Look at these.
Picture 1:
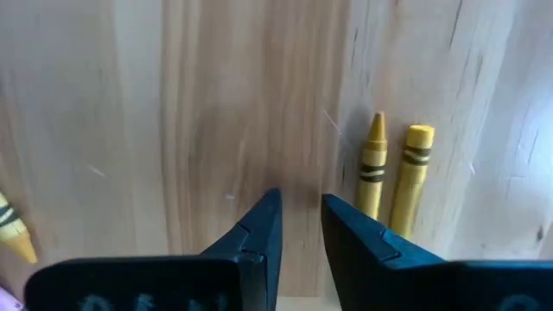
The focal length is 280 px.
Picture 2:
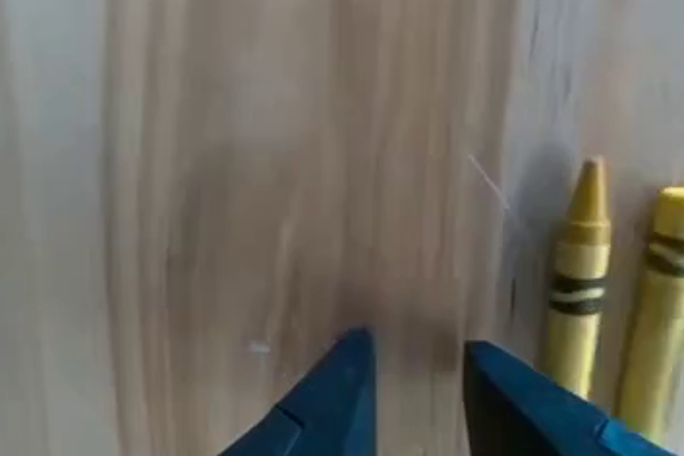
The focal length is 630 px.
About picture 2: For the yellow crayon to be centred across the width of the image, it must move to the left.
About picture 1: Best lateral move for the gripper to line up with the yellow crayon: right.
